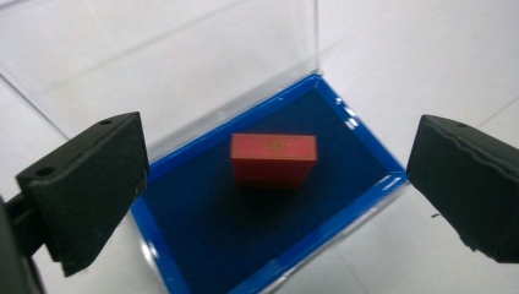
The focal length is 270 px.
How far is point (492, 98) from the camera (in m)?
0.18
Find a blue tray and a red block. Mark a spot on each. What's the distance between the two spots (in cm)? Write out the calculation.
Blue tray: pixel (229, 235), depth: about 12.9 cm
Red block: pixel (274, 158), depth: about 10.3 cm
Difference across the image: about 4.4 cm
Depth difference = 12.9 - 10.3 = 2.6 cm
Total distance = sqrt(difference across the image^2 + depth difference^2) = sqrt(4.4^2 + 2.6^2) = 5.1 cm
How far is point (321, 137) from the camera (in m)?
0.15
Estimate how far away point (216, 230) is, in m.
0.13
